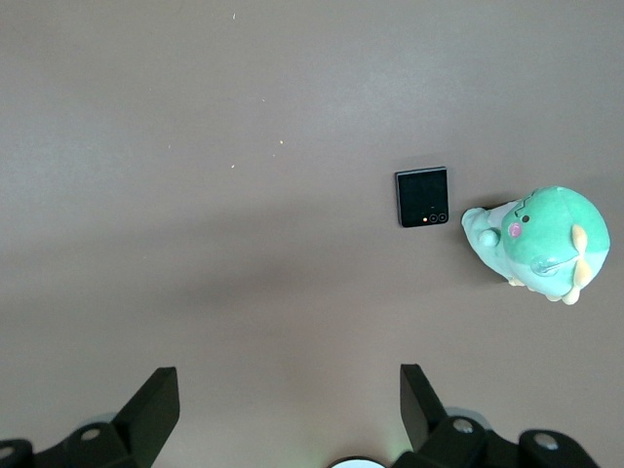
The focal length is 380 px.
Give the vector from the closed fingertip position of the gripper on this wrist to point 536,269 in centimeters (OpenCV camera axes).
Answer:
(25.5, -2.2, 24.7)

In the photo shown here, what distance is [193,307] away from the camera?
61.5cm

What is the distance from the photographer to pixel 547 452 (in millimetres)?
91

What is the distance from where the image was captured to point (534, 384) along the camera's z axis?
24.48 inches

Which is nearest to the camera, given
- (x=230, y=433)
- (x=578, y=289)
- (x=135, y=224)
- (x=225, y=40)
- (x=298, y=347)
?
(x=578, y=289)

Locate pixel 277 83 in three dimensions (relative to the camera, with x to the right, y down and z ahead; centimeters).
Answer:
(-5.2, -21.5, 53.1)

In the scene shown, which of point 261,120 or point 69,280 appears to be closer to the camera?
point 261,120

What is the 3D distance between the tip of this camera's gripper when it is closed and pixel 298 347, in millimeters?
478

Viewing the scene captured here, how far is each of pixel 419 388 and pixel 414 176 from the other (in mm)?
453

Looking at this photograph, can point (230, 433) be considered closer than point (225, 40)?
No

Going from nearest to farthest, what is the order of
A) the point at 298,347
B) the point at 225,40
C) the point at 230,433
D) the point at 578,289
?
the point at 578,289 < the point at 225,40 < the point at 298,347 < the point at 230,433

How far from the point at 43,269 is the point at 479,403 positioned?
757 mm

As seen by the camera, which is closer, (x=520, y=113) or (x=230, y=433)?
(x=520, y=113)

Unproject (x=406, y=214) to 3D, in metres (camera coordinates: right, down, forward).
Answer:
(0.135, -0.032, 0.557)

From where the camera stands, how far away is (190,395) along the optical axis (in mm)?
654

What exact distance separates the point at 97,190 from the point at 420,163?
19.35 inches

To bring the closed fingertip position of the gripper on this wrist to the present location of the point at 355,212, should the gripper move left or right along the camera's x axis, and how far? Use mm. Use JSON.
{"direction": "right", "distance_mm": 72}

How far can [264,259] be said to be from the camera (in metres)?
0.591

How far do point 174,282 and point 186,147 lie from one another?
0.704 feet

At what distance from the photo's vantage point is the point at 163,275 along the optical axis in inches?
23.79

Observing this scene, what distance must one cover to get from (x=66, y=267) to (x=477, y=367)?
2.266 ft

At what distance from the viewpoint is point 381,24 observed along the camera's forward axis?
50.8 centimetres

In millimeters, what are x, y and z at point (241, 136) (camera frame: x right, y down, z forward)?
(-106, -145, 549)

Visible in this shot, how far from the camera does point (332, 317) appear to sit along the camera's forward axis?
609mm

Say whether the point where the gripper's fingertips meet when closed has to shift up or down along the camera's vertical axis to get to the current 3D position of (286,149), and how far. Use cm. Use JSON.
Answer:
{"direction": "up", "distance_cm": 18.5}

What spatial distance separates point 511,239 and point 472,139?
6.96 inches

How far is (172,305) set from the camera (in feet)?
2.021
